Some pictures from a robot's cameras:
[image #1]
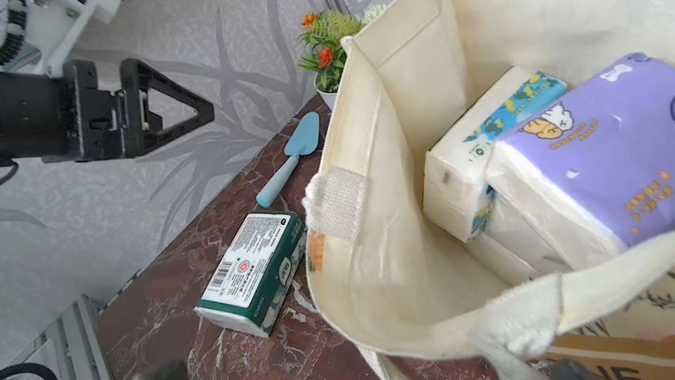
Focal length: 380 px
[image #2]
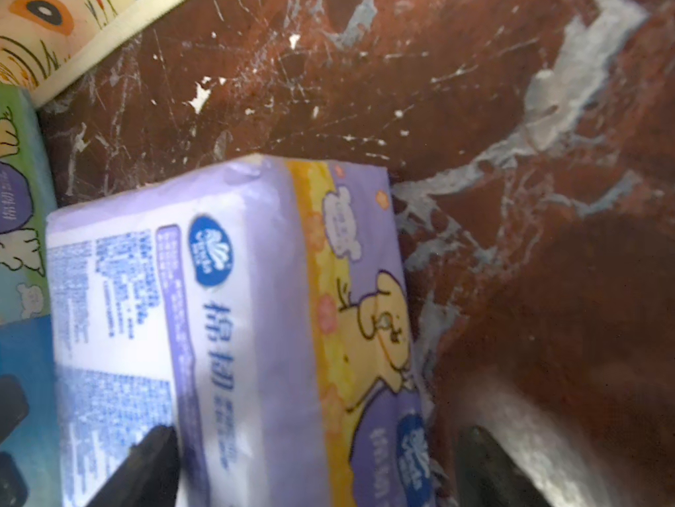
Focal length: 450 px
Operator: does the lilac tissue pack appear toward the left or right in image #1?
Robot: Right.
